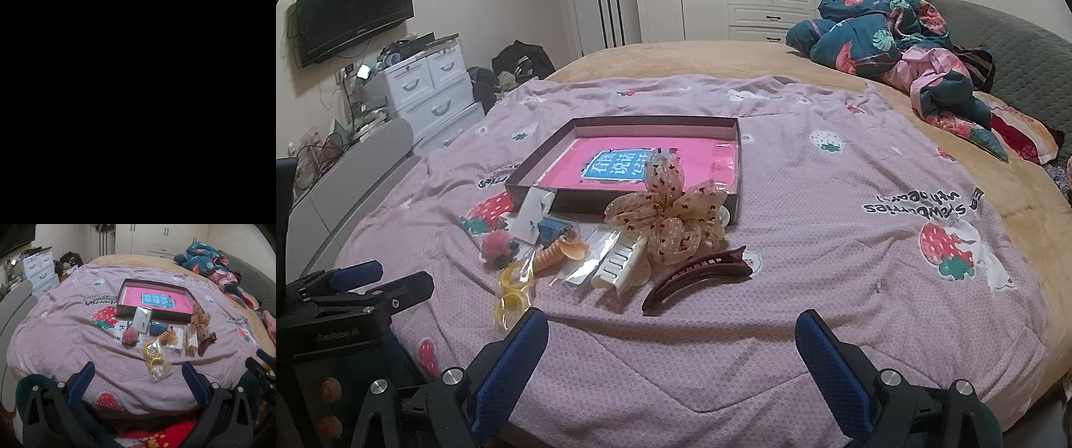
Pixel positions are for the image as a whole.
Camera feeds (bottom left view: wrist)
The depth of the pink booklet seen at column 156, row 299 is 391 mm.
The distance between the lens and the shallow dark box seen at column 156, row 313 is 304 mm.
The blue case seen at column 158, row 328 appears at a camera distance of 256 mm.
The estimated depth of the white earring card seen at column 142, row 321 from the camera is 272 mm.
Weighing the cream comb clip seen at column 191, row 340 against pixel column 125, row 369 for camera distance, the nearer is pixel column 125, row 369.
